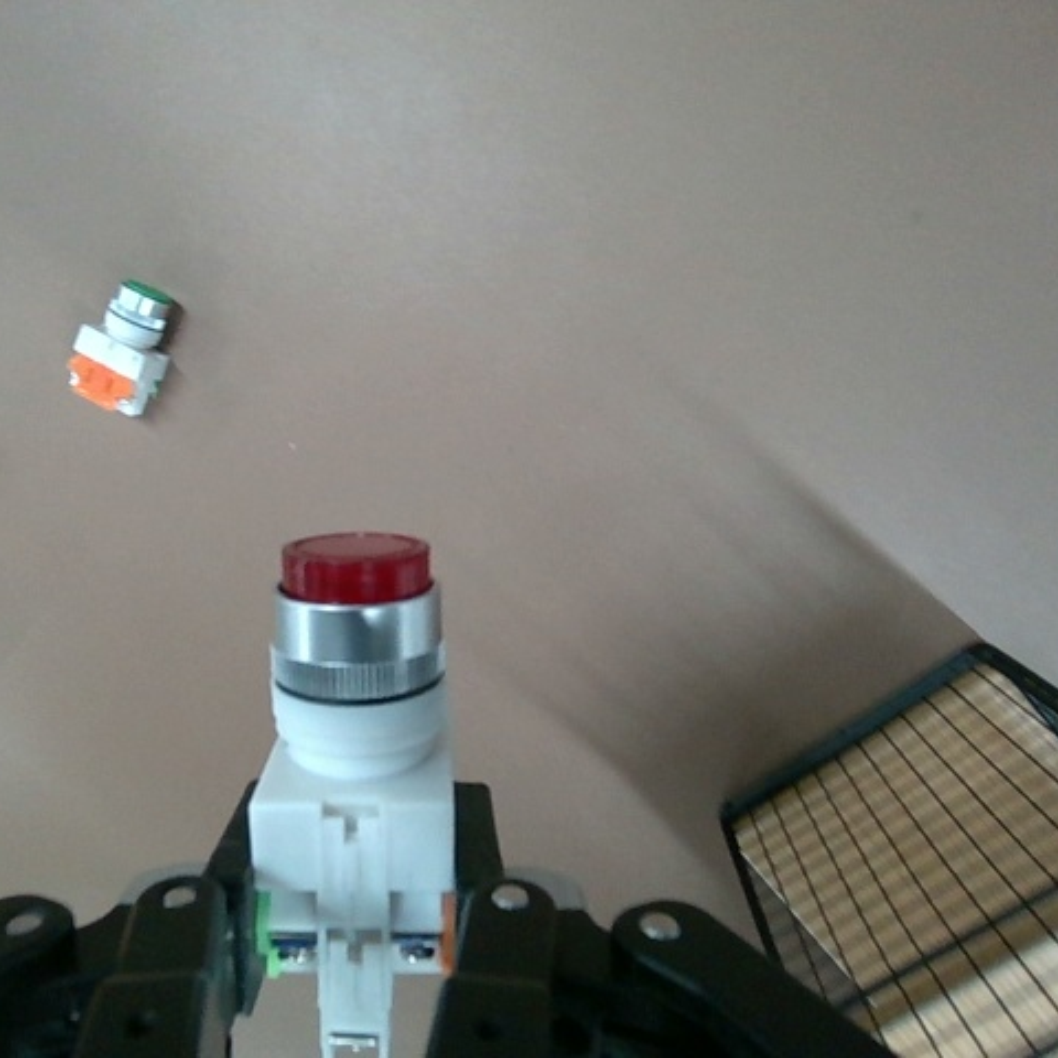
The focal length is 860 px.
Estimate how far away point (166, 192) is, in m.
0.43
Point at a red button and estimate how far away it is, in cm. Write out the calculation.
Position in the image: (340, 567)
Opposite edges: (283, 567), (428, 567)
Span in pixels = 428 - 283 = 145 px
True span ≈ 2.3 cm
Depth = focal length · true span / span in pixels = 860 · 2.3 / 145 = 13.6 cm
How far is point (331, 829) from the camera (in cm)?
12.7
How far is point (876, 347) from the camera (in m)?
0.40
